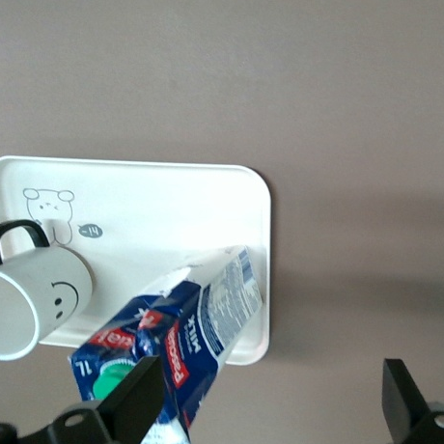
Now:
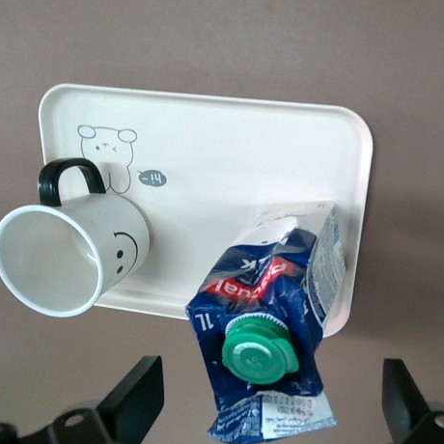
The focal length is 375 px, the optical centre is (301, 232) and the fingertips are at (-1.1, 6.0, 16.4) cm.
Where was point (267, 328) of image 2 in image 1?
[126, 373]
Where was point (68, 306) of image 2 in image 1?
[12, 350]
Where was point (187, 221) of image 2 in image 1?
[124, 266]
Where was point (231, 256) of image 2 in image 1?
[130, 306]
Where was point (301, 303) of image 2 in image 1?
[154, 352]
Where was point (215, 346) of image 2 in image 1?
[92, 388]
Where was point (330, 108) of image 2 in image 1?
[230, 167]
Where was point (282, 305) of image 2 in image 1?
[139, 353]
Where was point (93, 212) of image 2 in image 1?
[31, 268]
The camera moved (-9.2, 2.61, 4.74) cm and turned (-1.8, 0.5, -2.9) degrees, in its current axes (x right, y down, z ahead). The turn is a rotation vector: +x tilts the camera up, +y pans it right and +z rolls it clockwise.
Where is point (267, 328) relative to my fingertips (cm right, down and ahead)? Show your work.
Same point in image 1: (126, 373)
Lens distortion: small
Without the rotation = (126, 373) rotated by (1.8, -0.5, 2.9) degrees = (117, 351)
Parallax in x = 117 − 267 = -150 px
Pixels from centre = 117 − 301 = -184 px
Depth = (focal length × move right − pixels from centre × move ahead) ÷ parallax = (375 × (-9.2) − (-184) × 4.74) ÷ (-150) = (-3450 − (-872.16)) ÷ (-150) = -2577.84 ÷ (-150) = 17.2 cm
Right of the camera = (x − centre x) × depth ÷ focal length = (267 − 301) × 17.2 ÷ 375 = -1.6 cm
Down from the camera = (y − centre y) × depth ÷ focal length = (328 − 232) × 17.2 ÷ 375 = 4.4 cm
From the fingertips = (right, down, depth) − fingertips = (-1.6, 4.4, 17.2) − (-1.1, 6.0, 16.4) = (-0.5, -1.6, 0.8) cm
Between the fingers? maybe
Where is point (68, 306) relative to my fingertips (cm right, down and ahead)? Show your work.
Same point in image 1: (12, 350)
Lens distortion: small
Without the rotation = (12, 350) rotated by (1.8, -0.5, 2.9) degrees = (4, 323)
Parallax in x = 4 − 68 = -64 px
Pixels from centre = 4 − 301 = -297 px
Depth = (focal length × move right − pixels from centre × move ahead) ÷ parallax = (375 × (-9.2) − (-297) × 4.74) ÷ (-64) = (-3450 − (-1407.78)) ÷ (-64) = -2042.22 ÷ (-64) = 31.9 cm
Right of the camera ≈ -20.1 cm
Down from the camera ≈ 6.4 cm
From the fingertips = (right, down, depth) − fingertips = (-20.1, 6.4, 31.9) − (-1.1, 6.0, 16.4) = (-19.0, 0.4, 15.5) cm
Between the fingers? no
